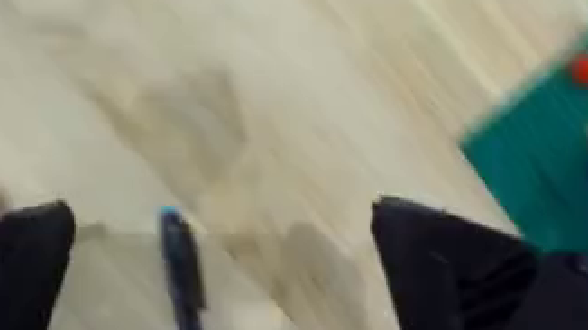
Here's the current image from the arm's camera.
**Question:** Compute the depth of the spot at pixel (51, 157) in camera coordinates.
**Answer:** approx. 32.2 cm

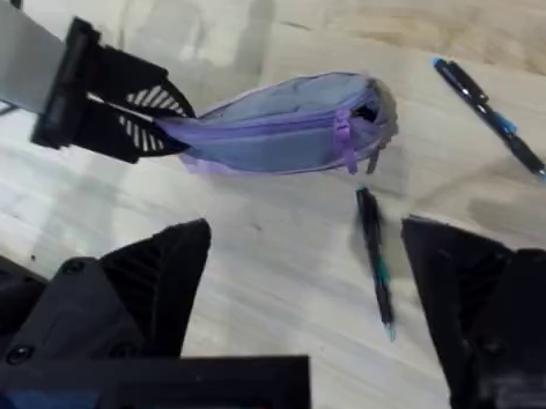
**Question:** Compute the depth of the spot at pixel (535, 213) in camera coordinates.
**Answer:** approx. 34.4 cm

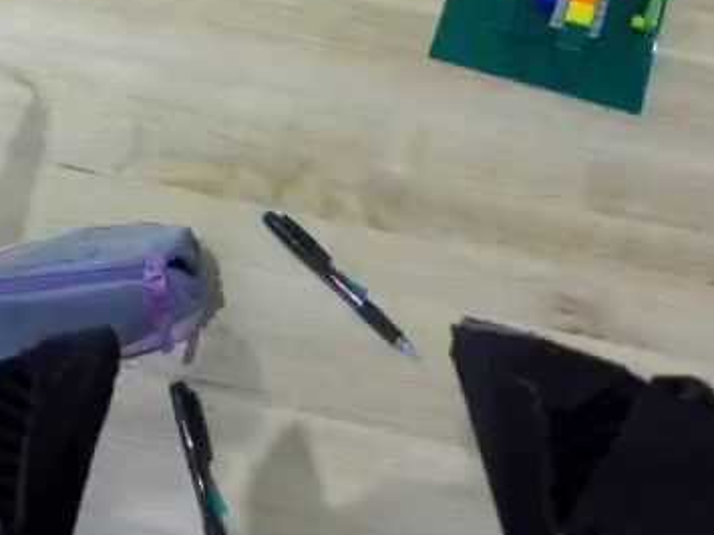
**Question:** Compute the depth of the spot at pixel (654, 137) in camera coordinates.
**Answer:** approx. 56.3 cm

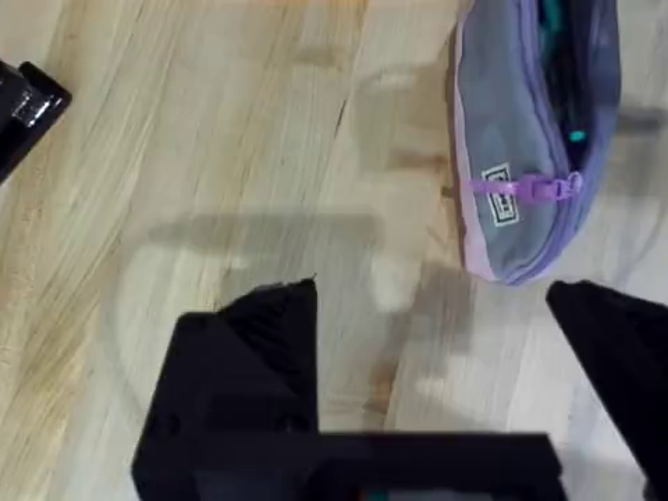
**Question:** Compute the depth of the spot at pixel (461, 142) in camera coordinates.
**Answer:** approx. 38.0 cm

